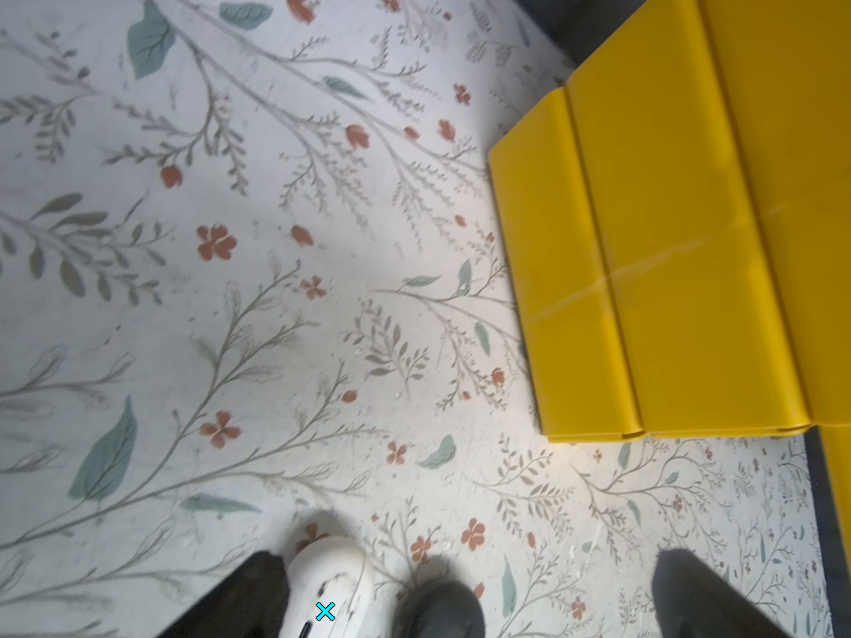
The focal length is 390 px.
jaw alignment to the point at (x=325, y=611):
5.6 cm left, 7.0 cm down
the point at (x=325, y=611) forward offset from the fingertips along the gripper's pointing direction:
3.3 cm
